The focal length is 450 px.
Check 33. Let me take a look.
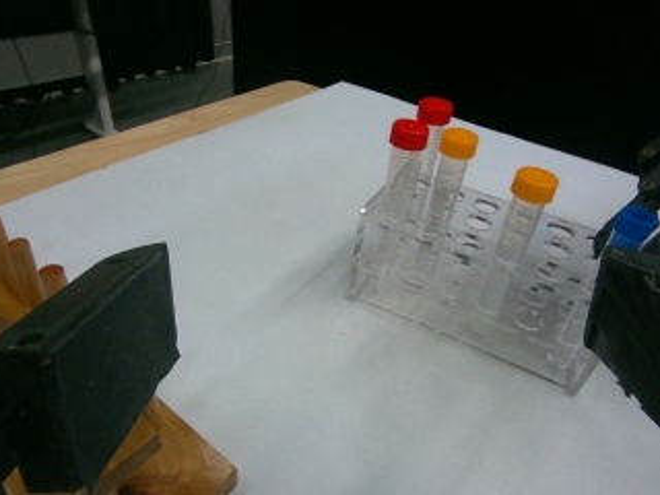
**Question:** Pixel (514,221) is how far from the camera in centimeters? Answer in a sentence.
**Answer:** Along the camera's viewing axis, pixel (514,221) is 24 cm out.

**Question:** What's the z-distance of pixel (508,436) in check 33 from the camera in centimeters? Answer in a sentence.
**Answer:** From the lens, pixel (508,436) in check 33 is about 24 cm away.

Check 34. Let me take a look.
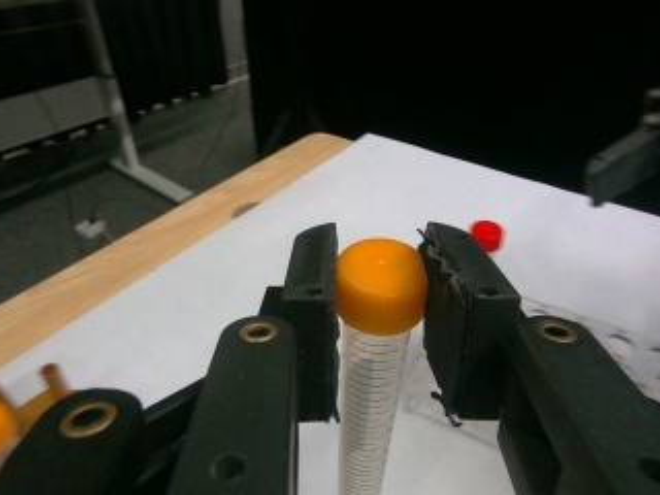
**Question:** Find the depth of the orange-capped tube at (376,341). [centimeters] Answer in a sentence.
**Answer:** From where the picture was taken, the orange-capped tube at (376,341) is about 9 cm away.

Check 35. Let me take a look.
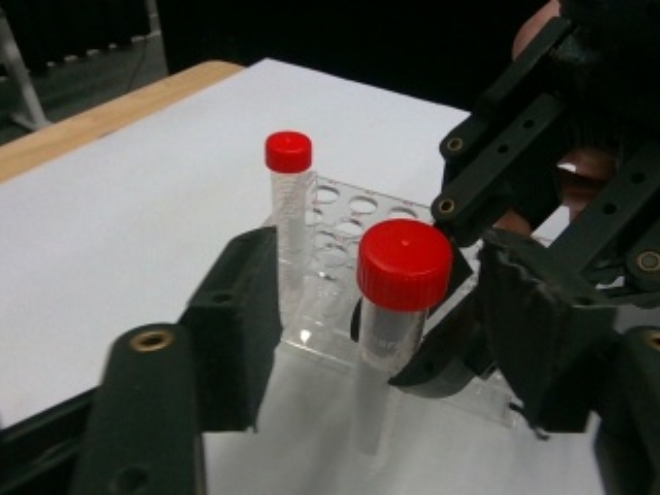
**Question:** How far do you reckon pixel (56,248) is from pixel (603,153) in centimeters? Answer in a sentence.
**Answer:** The 3D distance between pixel (56,248) and pixel (603,153) comes to 34 cm.

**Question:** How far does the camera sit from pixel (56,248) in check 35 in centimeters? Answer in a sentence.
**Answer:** The camera depth at pixel (56,248) in check 35 is 32 cm.

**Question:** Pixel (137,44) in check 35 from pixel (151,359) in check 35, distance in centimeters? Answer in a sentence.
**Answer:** The distance separating pixel (137,44) in check 35 and pixel (151,359) in check 35 is roughly 279 cm.

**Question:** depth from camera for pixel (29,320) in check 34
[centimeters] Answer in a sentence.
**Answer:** As far as I can tell, pixel (29,320) in check 34 is 41 cm from the camera.

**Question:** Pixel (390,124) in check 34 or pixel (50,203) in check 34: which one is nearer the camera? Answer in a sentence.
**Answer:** In the depth comparison of pixel (390,124) in check 34 and pixel (50,203) in check 34, the closer one is pixel (390,124) in check 34.

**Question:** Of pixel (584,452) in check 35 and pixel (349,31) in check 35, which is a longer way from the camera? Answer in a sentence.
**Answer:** Of pixel (584,452) in check 35 and pixel (349,31) in check 35, the one sitting further away is pixel (349,31) in check 35.

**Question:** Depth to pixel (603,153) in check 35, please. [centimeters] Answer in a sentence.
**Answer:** Seen from the camera, pixel (603,153) in check 35 lies at a depth of 14 cm.

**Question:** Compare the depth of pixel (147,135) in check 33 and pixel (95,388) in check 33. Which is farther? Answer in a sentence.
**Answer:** Between pixel (147,135) in check 33 and pixel (95,388) in check 33, the object deeper in the scene is pixel (147,135) in check 33.

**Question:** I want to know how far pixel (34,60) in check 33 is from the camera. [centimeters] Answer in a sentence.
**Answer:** Pixel (34,60) in check 33 sits 152 cm from the camera.

